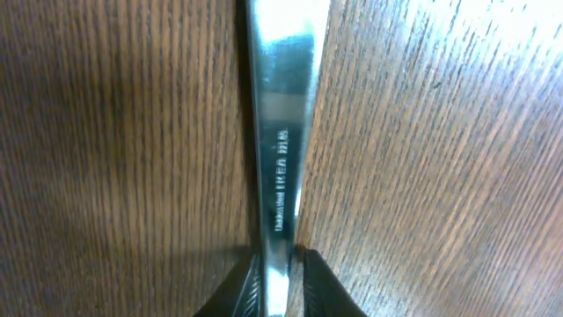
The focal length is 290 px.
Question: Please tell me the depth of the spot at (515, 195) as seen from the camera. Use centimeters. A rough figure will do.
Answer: 9 cm or so.

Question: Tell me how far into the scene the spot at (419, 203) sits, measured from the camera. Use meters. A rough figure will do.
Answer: Estimated at 0.09 m.

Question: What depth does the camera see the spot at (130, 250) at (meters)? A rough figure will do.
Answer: Estimated at 0.09 m.

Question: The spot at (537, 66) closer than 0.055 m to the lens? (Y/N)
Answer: N.

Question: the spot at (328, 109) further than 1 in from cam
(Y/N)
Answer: Y.

